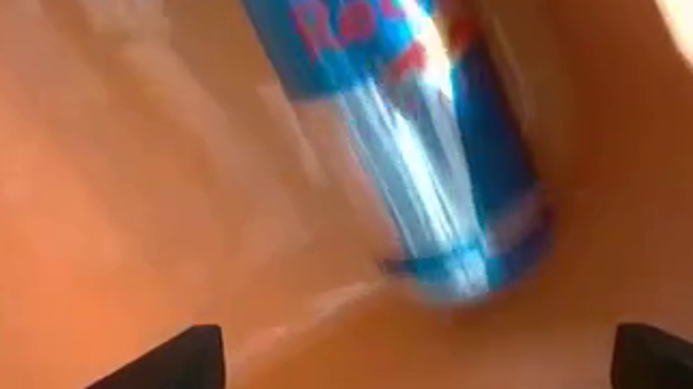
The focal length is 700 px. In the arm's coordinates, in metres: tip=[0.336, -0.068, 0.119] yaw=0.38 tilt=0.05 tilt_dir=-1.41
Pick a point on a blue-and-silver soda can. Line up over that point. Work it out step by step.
Blue-and-silver soda can: pixel (382, 84)
Where the gripper would land: (407, 187)
Error right in the image ~ -0.007 m
Error up in the image ~ 0.026 m
Image right, in the arm's axes = (cos(yaw), sin(yaw)) = (cos(0.38), sin(0.38)) = (0.929, 0.371)
Image up, in the arm's axes = (-sin(yaw), cos(yaw)) = (-0.371, 0.929)
Move = error right * image right + error up * image up = -0.007 * (0.929, 0.371) + 0.026 * (-0.371, 0.929) = (-0.016, 0.022) m
Goal = tip + move = (0.336, -0.068) + (-0.016, 0.022) = (0.320, -0.046) m
Length of the move = sqrt((-0.016)**2 + 0.022**2) = 0.027 m
Lined up before moving (within 0.02 m)? 0.027 >= 0.02, so no
